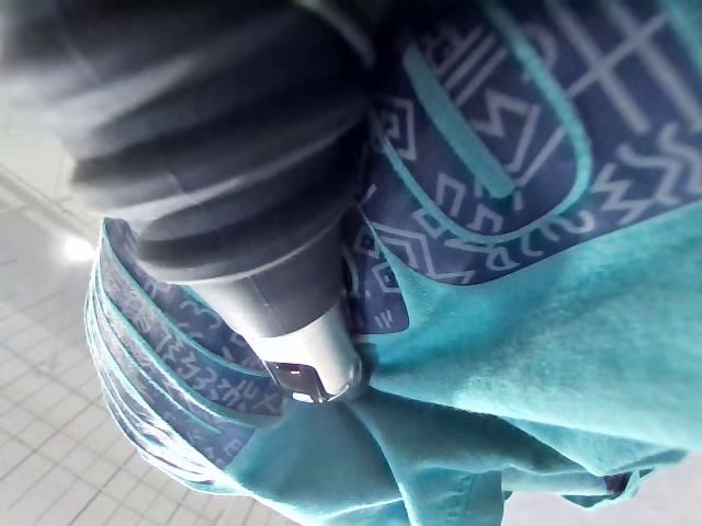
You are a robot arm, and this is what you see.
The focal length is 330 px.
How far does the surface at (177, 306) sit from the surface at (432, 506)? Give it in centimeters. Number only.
9.8
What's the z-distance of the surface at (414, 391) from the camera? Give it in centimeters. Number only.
8.0
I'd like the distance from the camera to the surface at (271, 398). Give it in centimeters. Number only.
9.5
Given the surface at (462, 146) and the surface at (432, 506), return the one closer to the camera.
surface at (462, 146)
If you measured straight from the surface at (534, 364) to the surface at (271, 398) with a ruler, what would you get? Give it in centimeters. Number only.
6.8
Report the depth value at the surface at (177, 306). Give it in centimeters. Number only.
8.3
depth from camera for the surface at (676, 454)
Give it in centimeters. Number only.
7.9
